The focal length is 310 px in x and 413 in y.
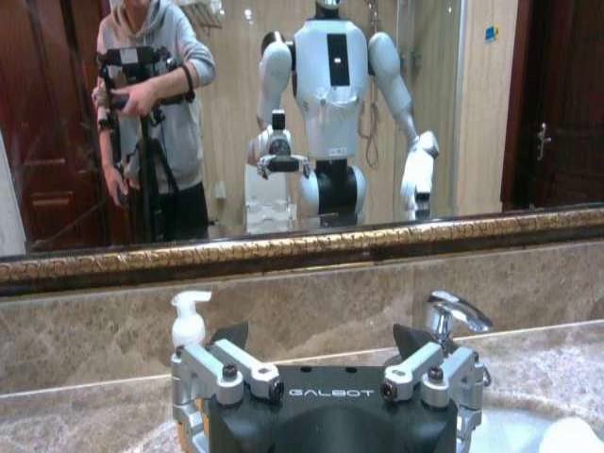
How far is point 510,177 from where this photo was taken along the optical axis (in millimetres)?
1665

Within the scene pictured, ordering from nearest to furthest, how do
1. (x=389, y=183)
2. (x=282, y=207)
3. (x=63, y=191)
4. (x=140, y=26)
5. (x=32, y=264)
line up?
(x=32, y=264), (x=140, y=26), (x=63, y=191), (x=282, y=207), (x=389, y=183)

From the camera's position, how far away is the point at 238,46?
2633mm

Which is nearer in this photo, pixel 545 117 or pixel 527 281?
pixel 527 281

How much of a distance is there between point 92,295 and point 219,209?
7.780ft

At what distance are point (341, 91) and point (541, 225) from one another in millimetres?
692

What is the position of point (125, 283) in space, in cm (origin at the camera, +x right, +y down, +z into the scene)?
(-28.8, 6.5, 48.3)

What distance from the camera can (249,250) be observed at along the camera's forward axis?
481mm

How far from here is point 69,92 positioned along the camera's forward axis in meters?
1.535

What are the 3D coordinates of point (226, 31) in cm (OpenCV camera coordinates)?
(-66.6, -124.8, 256.4)

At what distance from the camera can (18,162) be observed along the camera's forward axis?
4.915 ft

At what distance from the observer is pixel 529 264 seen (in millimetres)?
533

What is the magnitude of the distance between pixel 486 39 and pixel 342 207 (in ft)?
4.688

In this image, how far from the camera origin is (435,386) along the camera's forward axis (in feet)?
0.380

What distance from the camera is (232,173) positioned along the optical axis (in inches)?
109.16

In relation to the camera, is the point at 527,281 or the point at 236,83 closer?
the point at 527,281

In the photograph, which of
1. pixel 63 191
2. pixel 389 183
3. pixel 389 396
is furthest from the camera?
pixel 389 183

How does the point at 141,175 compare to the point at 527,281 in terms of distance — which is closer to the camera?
the point at 527,281

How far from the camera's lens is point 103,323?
1.612ft

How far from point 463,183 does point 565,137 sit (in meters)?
0.657

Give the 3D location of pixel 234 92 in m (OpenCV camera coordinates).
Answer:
(-0.630, -0.906, 2.685)

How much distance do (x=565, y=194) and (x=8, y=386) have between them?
6.192 ft

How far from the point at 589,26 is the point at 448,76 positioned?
0.908m
